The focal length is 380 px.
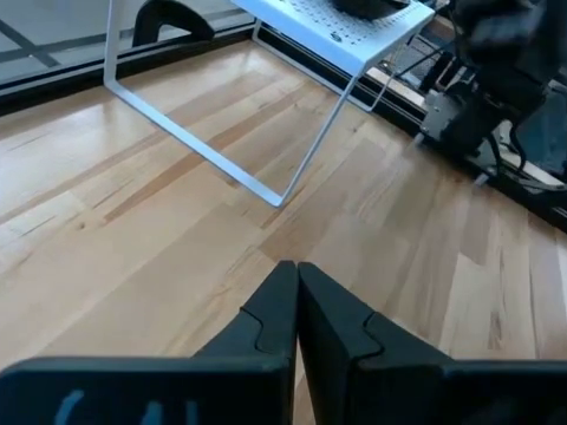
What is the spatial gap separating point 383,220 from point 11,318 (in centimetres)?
33.8

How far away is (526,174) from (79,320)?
2.083 feet

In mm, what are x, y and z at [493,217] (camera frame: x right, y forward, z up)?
(275, 514, -7)

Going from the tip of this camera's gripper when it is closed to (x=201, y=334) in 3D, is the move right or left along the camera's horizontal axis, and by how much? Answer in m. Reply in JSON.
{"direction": "left", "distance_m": 0.060}

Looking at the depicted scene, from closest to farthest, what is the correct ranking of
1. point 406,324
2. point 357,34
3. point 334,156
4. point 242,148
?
point 357,34 < point 406,324 < point 242,148 < point 334,156

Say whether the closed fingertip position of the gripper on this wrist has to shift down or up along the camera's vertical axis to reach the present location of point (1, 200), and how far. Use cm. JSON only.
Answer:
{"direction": "up", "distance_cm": 2.9}

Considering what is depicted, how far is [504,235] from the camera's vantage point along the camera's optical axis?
494mm

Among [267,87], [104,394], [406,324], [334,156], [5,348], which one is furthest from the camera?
[267,87]

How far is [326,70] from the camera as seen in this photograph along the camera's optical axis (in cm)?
60.8

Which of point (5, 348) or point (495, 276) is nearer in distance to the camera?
point (5, 348)

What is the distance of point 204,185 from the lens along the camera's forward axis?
1.137 ft

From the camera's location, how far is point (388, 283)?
13.88 inches

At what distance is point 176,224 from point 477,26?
287 millimetres

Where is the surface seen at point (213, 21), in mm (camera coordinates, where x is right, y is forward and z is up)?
(-101, 543, 273)

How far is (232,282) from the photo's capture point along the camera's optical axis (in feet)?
0.944

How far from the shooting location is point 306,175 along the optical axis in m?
0.419

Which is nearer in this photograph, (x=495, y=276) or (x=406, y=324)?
(x=406, y=324)

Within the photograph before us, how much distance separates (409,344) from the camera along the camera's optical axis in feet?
0.209

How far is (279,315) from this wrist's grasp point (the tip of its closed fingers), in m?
0.038

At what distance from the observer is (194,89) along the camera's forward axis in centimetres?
45.1

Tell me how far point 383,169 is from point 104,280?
1.175ft

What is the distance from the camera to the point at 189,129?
39.6 centimetres

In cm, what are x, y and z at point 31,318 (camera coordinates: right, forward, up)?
(-14.8, 21.6, -6.2)

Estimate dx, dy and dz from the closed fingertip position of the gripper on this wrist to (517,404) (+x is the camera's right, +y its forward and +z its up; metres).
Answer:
(0.018, -0.072, 0.002)

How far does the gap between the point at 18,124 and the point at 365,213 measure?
1.100 feet

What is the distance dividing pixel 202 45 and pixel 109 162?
26.7cm

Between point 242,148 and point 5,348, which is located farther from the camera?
point 242,148
